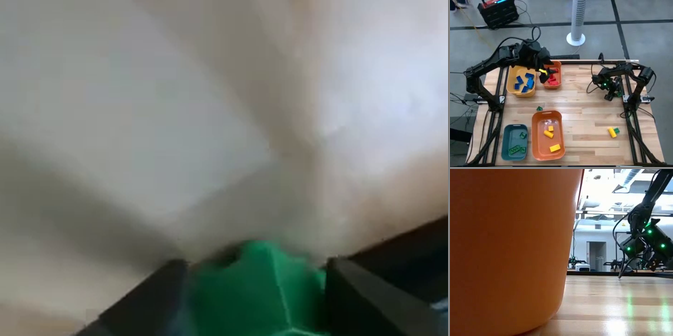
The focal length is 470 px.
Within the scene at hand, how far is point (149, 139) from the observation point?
79mm

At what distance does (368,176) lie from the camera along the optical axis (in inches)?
4.14

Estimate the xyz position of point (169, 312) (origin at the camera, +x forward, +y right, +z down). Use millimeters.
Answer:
(78, -9, 25)

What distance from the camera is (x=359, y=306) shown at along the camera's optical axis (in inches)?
3.30

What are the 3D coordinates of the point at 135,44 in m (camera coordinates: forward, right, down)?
(0.063, -0.012, -0.016)

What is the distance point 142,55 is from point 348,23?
30 mm

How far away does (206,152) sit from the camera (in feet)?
0.280

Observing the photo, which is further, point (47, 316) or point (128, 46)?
point (47, 316)

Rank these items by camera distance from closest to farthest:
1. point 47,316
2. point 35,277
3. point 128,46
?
1. point 128,46
2. point 35,277
3. point 47,316

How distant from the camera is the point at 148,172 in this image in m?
0.086

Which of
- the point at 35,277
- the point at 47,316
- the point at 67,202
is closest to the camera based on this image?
the point at 67,202

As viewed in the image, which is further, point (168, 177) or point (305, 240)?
point (305, 240)

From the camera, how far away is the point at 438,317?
0.074 m

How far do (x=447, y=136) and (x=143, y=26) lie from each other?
7.0cm

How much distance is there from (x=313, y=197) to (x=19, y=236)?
65 millimetres

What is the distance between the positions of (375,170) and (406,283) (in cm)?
4.3

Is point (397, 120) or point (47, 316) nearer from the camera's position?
point (397, 120)

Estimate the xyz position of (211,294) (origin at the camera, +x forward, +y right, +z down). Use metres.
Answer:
(0.107, -0.003, 0.030)

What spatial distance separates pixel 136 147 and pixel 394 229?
85mm

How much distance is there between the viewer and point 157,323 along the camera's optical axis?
0.074 metres

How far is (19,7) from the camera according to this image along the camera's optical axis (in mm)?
55

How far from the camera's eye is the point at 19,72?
6.2 cm

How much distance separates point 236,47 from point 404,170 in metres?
0.058
